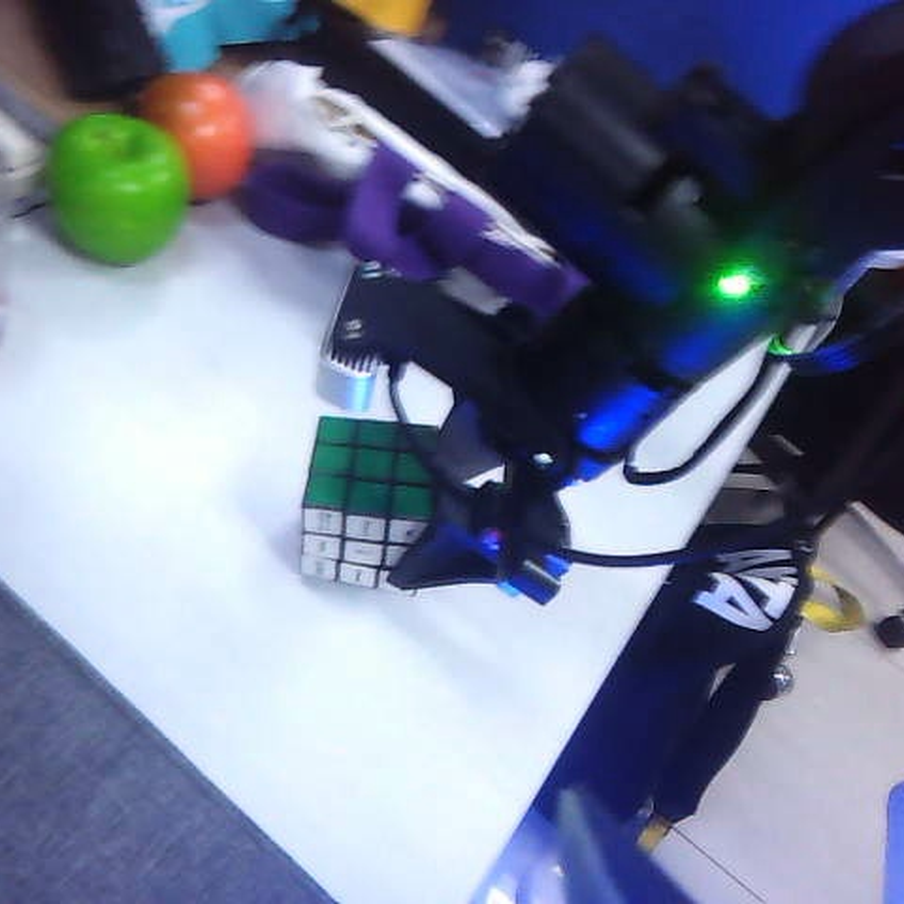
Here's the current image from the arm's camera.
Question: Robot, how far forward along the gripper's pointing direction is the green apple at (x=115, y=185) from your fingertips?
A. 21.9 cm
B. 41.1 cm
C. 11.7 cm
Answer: B

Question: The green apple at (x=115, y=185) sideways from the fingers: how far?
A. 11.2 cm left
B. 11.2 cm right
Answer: A

